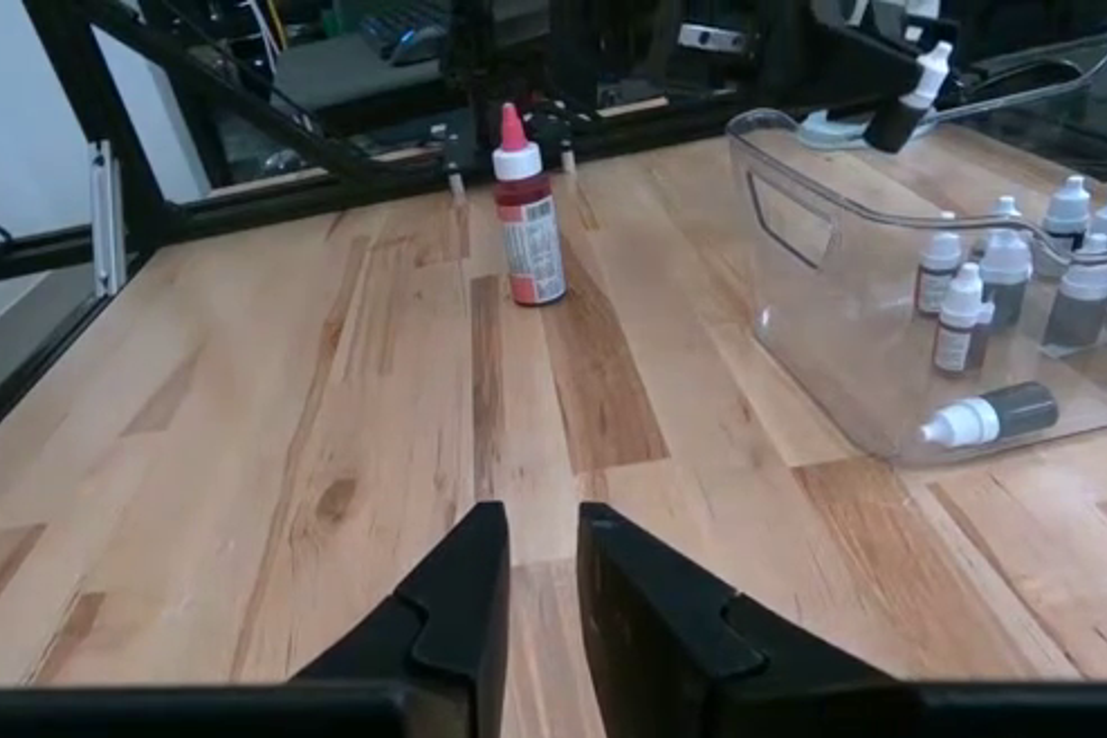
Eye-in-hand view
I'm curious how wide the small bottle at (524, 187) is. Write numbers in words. three centimetres
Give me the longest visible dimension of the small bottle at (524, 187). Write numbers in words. twelve centimetres
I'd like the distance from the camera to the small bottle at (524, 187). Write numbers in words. forty-three centimetres
